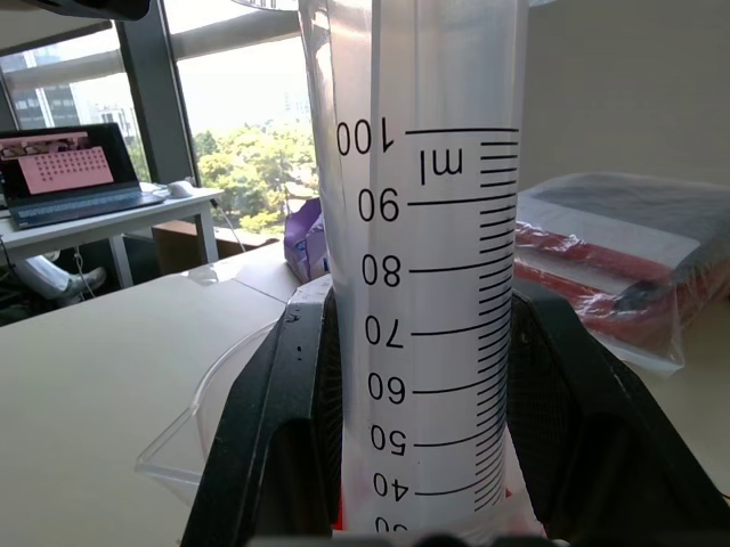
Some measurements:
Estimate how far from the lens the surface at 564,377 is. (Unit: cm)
Close to 6 centimeters.
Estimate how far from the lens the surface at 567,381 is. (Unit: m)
Roughly 0.06 meters from the viewpoint.
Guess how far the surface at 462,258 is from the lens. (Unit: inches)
Maybe 3 inches.
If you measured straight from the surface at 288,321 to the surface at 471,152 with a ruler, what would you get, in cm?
4 centimeters or so.
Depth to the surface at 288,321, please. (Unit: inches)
3 inches from the camera.
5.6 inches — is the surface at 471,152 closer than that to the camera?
Yes
